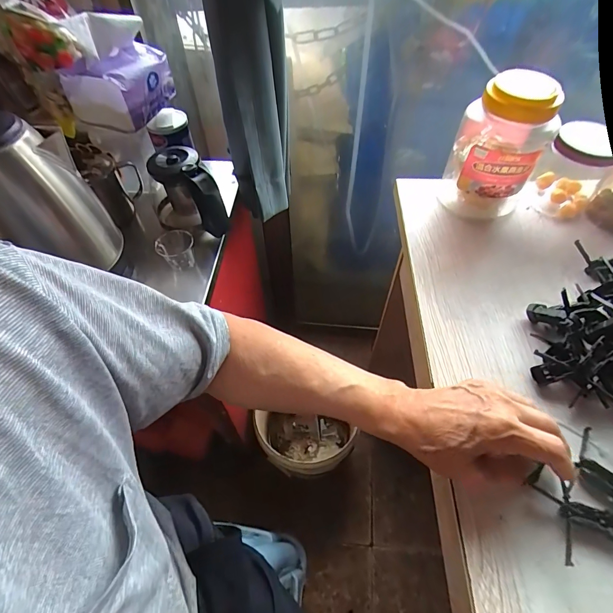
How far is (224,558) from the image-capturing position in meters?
0.40

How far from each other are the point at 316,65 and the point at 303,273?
0.65m

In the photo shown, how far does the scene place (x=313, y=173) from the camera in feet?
3.72

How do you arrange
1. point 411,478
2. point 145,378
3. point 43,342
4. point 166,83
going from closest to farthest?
point 43,342 < point 145,378 < point 166,83 < point 411,478

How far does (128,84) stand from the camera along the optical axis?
458 millimetres

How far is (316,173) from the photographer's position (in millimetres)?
1134

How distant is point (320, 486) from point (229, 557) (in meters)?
0.69

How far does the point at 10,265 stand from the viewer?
0.658 feet

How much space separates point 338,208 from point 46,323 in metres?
1.10

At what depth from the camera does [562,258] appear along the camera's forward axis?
1.623 ft

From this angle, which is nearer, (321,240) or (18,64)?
(18,64)

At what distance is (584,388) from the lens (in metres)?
0.37

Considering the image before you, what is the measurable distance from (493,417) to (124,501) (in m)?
0.28

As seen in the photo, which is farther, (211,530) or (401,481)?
(401,481)

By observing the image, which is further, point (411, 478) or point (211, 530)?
point (411, 478)

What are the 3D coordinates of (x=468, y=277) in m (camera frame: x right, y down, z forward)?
(0.217, -0.039, 0.488)

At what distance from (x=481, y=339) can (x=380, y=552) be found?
77.7cm

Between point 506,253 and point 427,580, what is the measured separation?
835mm

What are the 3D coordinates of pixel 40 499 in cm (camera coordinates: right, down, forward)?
(-14.1, 10.3, 19.4)

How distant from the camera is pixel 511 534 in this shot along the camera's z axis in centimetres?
30.9

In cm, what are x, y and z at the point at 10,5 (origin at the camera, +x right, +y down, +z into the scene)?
(-34.1, -34.7, 42.0)

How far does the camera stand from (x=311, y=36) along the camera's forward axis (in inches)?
33.36

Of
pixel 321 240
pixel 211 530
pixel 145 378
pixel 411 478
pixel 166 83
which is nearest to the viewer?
pixel 145 378
